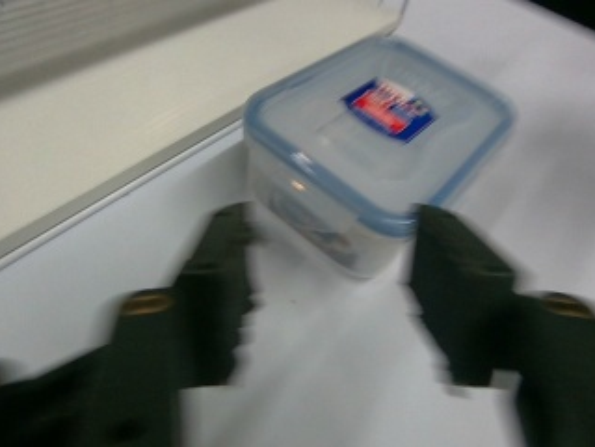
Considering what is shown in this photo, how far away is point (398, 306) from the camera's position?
0.595 feet

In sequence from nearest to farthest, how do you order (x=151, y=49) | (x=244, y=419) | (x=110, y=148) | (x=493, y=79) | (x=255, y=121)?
(x=244, y=419) < (x=255, y=121) < (x=110, y=148) < (x=151, y=49) < (x=493, y=79)

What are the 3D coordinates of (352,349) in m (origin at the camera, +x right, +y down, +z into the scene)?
(0.022, 0.051, 0.166)

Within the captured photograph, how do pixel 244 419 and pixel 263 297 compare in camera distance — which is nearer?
pixel 244 419

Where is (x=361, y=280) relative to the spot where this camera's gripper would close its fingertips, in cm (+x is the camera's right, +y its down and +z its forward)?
(2.1, 1.9, 7.3)

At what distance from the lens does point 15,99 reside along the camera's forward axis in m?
0.20

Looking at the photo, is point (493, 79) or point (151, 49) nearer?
point (151, 49)

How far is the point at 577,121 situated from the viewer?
300 mm

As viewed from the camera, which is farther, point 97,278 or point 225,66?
point 225,66

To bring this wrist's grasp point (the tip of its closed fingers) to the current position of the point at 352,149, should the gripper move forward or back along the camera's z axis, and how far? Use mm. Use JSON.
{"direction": "forward", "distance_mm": 49}

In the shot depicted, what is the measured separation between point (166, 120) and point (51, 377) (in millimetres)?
165

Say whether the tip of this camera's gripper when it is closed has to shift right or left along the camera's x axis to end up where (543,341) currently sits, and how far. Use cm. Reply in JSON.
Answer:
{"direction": "right", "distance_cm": 2.9}

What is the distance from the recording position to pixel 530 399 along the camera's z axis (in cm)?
6.0

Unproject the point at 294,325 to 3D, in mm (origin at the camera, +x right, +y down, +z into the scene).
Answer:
(-1, 42, 168)

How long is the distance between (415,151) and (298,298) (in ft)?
0.26

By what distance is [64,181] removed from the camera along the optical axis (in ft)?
0.57

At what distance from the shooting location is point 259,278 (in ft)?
0.58

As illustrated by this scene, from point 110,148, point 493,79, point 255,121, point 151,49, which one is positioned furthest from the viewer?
point 493,79

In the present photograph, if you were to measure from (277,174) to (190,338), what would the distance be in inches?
3.76

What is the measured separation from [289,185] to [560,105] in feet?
0.87

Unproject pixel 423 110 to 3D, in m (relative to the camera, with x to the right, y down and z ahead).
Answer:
(0.057, -0.052, 0.185)

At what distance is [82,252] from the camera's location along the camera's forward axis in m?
0.17

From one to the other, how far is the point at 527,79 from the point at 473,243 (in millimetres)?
309

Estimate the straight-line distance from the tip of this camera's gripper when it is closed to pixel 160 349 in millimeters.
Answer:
62

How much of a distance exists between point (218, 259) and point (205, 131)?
14.9cm

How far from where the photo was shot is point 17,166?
6.84 inches

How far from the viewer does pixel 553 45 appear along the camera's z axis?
0.37 meters
